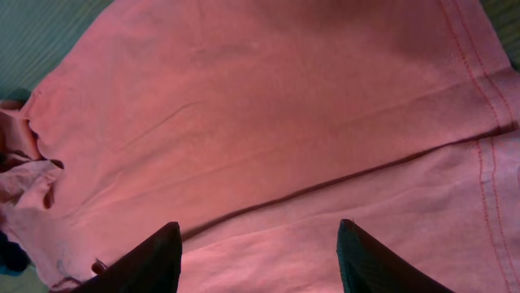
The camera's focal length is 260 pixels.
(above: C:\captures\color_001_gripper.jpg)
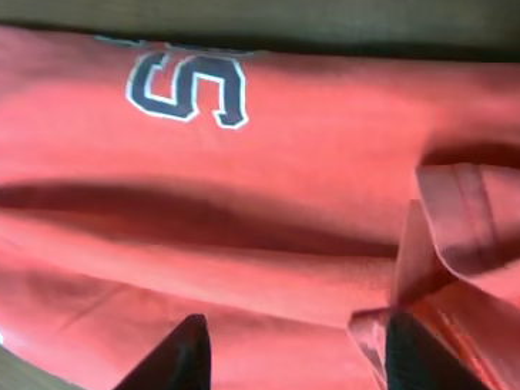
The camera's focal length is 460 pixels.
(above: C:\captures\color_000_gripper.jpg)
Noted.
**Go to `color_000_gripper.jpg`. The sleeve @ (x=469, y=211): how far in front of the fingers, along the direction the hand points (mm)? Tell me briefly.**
Along the gripper's pointing direction, the sleeve @ (x=469, y=211) lies ahead of the fingertips by 50 mm.

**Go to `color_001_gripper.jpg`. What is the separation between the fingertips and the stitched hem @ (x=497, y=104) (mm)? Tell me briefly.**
The stitched hem @ (x=497, y=104) sits 166 mm from the gripper's fingertips.

